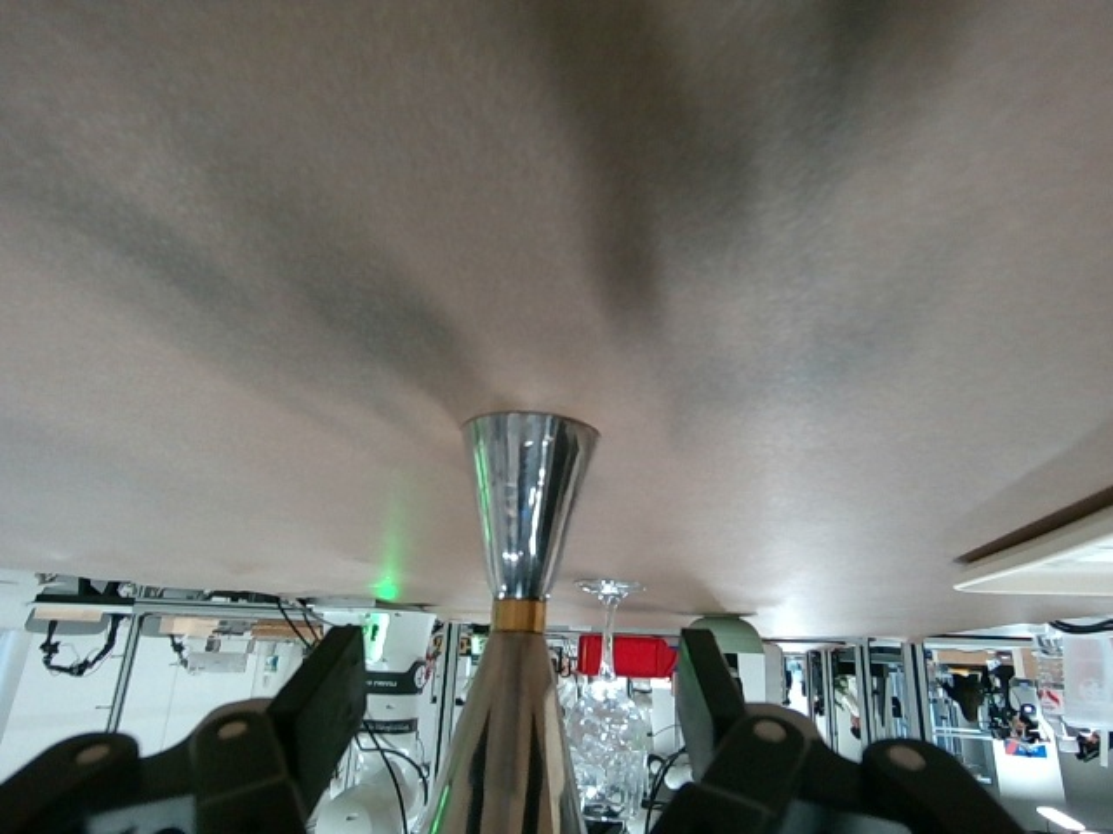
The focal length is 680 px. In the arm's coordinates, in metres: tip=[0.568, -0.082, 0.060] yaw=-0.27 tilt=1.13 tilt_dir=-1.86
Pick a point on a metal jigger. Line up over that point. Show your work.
Metal jigger: at (527, 503)
Where the gripper would land: (519, 679)
Error right in the picture ≈ -0.001 m
Error up in the picture ≈ -0.005 m, ignoring height (the point only appears above the landing spot because of the viewpoint)
Picture right, in the arm's axes = (cos(yaw), sin(yaw)) = (cos(-0.27), sin(-0.27)) = (0.964, -0.267)
Picture up, in the arm's axes = (-sin(yaw), cos(yaw)) = (0.267, 0.964)
Move = error right * picture right + error up * picture up = -0.001 * (0.964, -0.267) + (-0.005) * (0.267, 0.964) = (-0.002, -0.005) m
Target = tip + move = (0.568, -0.082) + (-0.002, -0.005) = (0.566, -0.087) m
Distance to move = sqrt((-0.002)^2 + (-0.005)^2) = 0.005 m
Lined up already (within 0.02 m)? 0.005 < 0.02, so yes
